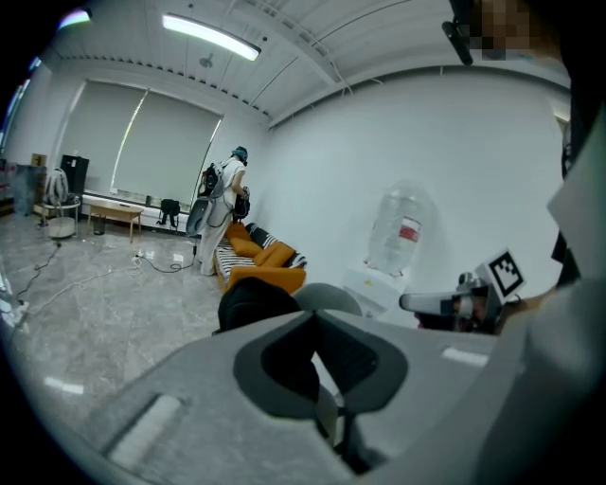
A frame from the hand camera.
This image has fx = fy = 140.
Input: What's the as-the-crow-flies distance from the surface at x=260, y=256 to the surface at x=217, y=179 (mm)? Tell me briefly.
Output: Taking depth into account, the surface at x=260, y=256 and the surface at x=217, y=179 are 1013 millimeters apart.
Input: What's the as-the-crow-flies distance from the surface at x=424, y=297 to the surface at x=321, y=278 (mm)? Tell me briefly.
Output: Taking depth into account, the surface at x=424, y=297 and the surface at x=321, y=278 are 1081 millimeters apart.
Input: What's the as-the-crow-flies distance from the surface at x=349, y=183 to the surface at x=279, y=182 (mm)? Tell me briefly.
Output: Taking depth into account, the surface at x=349, y=183 and the surface at x=279, y=182 are 1165 millimeters apart.
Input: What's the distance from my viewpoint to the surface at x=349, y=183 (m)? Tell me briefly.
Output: The camera sees the surface at x=349, y=183 at a depth of 1.178 meters.
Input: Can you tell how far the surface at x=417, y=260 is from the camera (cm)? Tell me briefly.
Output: Seen from the camera, the surface at x=417, y=260 lies at a depth of 73.7 centimeters.
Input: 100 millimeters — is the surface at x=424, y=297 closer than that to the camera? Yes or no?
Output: No
